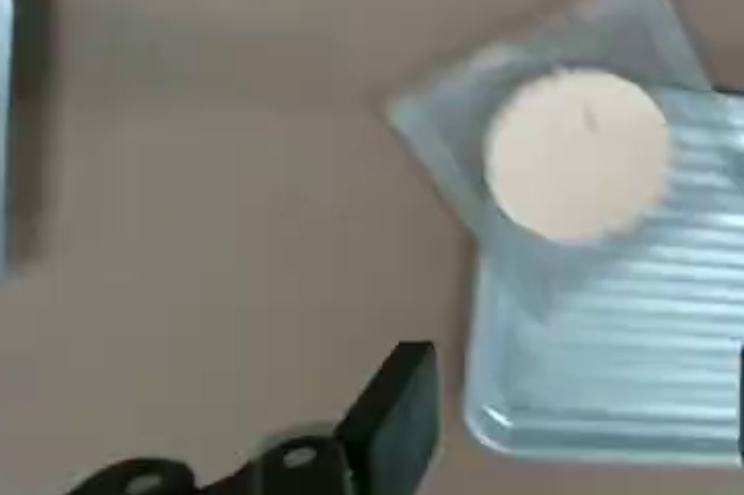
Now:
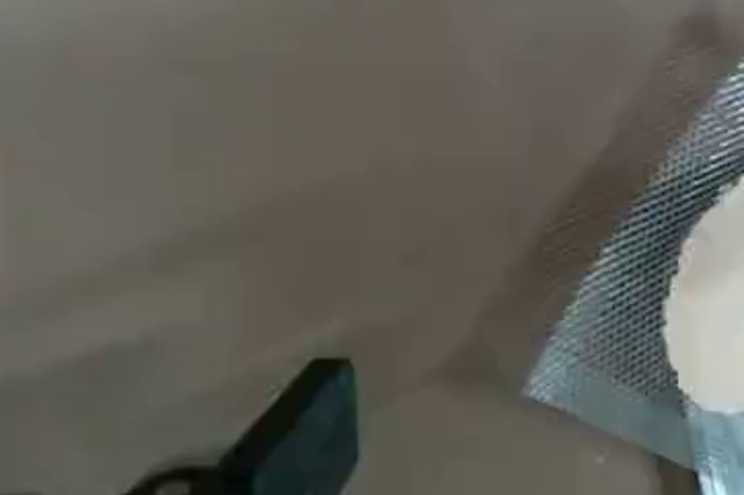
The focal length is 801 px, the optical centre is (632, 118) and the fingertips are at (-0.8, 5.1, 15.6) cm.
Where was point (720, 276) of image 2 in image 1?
[542, 128]
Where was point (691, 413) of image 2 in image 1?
[488, 203]
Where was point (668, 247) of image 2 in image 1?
[510, 85]
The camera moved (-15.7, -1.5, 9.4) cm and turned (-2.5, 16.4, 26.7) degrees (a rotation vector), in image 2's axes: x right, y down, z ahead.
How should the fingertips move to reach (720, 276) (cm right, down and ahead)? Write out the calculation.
In image 1: (542, 128)
Lens distortion: small
Without the rotation = (542, 128) rotated by (2.5, -16.4, -26.7) degrees = (311, 191)
Shift in x = 311 - 720 = -409 px
Pixels from centre = 311 - 632 = -321 px
Depth = (focal length * move right - pixels from centre * move ahead) / shift = (801 * (-15.7) - (-321) * 9.4) / (-409) = (-12575.7 - (-3017.4)) / (-409) = -9558.3 / (-409) = 23.4 cm
Right of the camera = (x - centre x) * depth / focal length = (720 - 632) * 23.4 / 801 = 2.6 cm
Down from the camera = (y - centre y) * depth / focal length = (276 - 118) * 23.4 / 801 = 4.6 cm
Offset = (right, down, depth) - fingertips = (2.6, 4.6, 23.4) - (-0.8, 5.1, 15.6) = (3.4, -0.5, 7.8) cm
Between the fingers? no
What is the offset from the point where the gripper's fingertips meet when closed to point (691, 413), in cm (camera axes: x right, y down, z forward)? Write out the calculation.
In image 1: (488, 203)
Lens distortion: small
Without the rotation = (488, 203) rotated by (2.5, -16.4, -26.7) degrees = (294, 291)
Shift in x = 294 - 691 = -397 px
Pixels from centre = 294 - 632 = -338 px
Depth = (focal length * move right - pixels from centre * move ahead) / shift = (801 * (-15.7) - (-338) * 9.4) / (-397) = (-12575.7 - (-3177.2)) / (-397) = -9398.5 / (-397) = 23.7 cm
Right of the camera = (x - centre x) * depth / focal length = (691 - 632) * 23.7 / 801 = 1.7 cm
Down from the camera = (y - centre y) * depth / focal length = (413 - 118) * 23.7 / 801 = 8.7 cm
Offset = (right, down, depth) - fingertips = (1.7, 8.7, 23.7) - (-0.8, 5.1, 15.6) = (2.5, 3.6, 8.1) cm
Between the fingers? no
